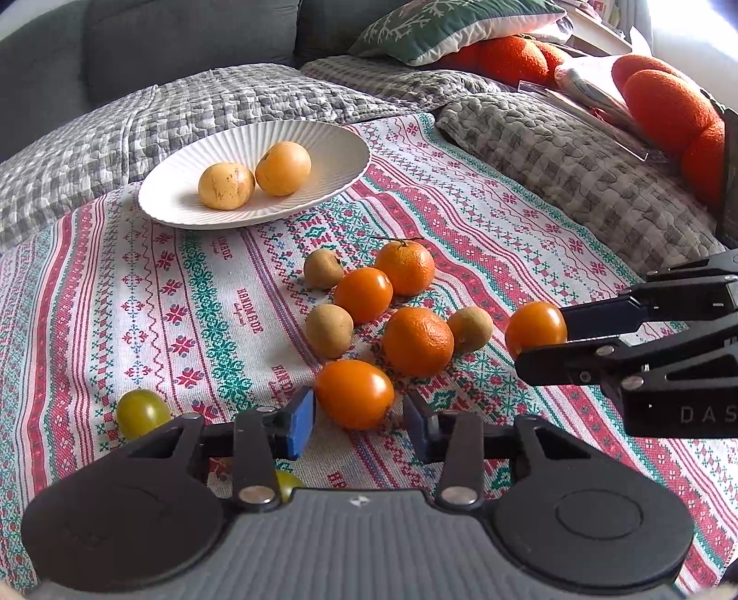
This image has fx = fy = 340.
The white ribbed plate @ (339, 155) lies at a distance from the cloth @ (114, 303) of about 23.1 centimetres.
Side to side, the width of the mandarin @ (416, 340) is about 3.7 centimetres.
The distance from the camera to the cloth @ (114, 303) is 20.0 centimetres.
